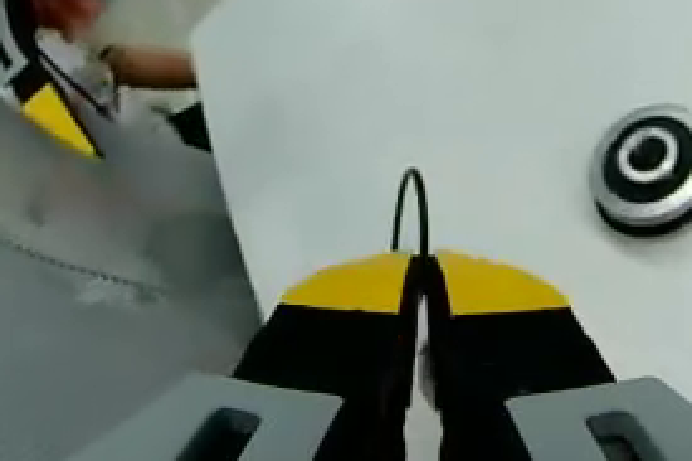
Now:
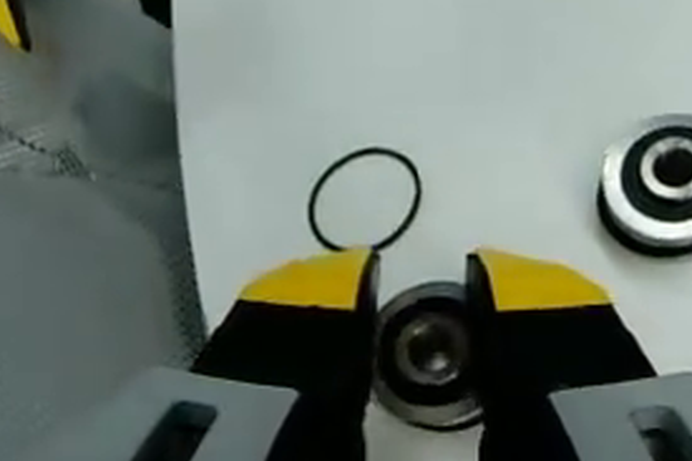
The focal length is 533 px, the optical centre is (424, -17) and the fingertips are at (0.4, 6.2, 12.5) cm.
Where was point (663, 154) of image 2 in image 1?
[635, 146]
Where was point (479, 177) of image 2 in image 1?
[489, 193]
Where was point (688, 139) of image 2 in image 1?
[656, 127]
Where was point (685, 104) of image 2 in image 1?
[653, 96]
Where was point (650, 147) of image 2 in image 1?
[624, 141]
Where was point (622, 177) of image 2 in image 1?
[604, 171]
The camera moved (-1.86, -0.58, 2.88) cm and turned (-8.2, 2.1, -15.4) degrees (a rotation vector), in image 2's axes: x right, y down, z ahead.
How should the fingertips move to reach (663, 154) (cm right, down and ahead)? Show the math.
Match in image 1: (635, 146)
Lens distortion: too large to triangulate
Estimated depth ≈ 13.3 cm
Right of the camera ≈ 6.7 cm
Down from the camera ≈ 4.8 cm
From the fingertips = (right, down, depth) − fingertips = (6.7, 4.8, 13.3) − (0.4, 6.2, 12.5) = (6.3, -1.4, 0.8) cm
Between the fingers? no
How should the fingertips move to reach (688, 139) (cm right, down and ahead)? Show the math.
Match in image 1: (656, 127)
Lens distortion: too large to triangulate
Estimated depth ≈ 13.4 cm
Right of the camera ≈ 7.5 cm
Down from the camera ≈ 4.4 cm
From the fingertips = (right, down, depth) − fingertips = (7.5, 4.4, 13.4) − (0.4, 6.2, 12.5) = (7.1, -1.8, 0.9) cm
Between the fingers? no
